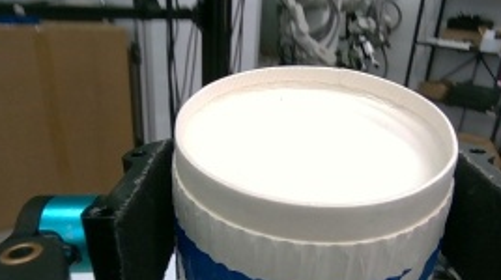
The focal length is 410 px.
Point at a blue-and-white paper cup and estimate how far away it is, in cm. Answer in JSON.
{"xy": [316, 154], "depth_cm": 8.5}
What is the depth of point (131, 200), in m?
0.077
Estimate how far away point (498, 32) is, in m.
2.617
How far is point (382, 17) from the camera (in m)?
3.120
